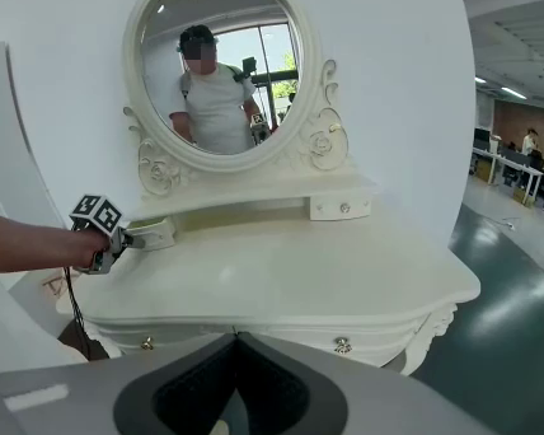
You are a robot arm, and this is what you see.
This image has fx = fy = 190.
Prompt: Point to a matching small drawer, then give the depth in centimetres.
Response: (341, 205), 52 centimeters

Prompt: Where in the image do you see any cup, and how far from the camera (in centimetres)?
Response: No cup in view, so I can't say.

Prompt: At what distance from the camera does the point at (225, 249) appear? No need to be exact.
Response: It's about 46 centimeters away.

